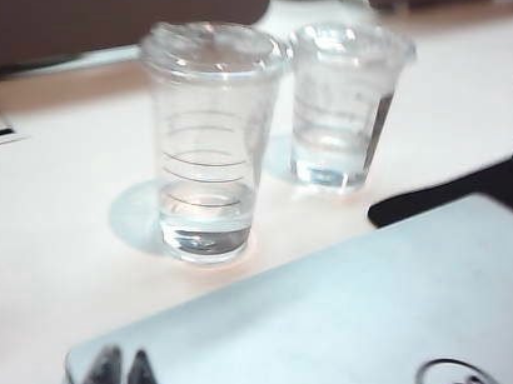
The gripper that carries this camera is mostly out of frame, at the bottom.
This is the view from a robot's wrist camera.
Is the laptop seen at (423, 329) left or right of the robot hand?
Right, judging by the image.

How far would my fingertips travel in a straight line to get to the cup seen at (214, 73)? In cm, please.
Roughly 24.2 centimetres.

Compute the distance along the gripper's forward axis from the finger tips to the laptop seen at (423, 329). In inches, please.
I'd say 6.4 inches.

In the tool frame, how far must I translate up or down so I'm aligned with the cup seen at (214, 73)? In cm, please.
The up/down move of the end effector in its own frame that lines it up with the cup seen at (214, 73) is 4.1 centimetres down.

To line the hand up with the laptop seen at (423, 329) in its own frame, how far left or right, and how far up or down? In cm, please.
Move 14.1 centimetres to the right and 16.3 centimetres down.

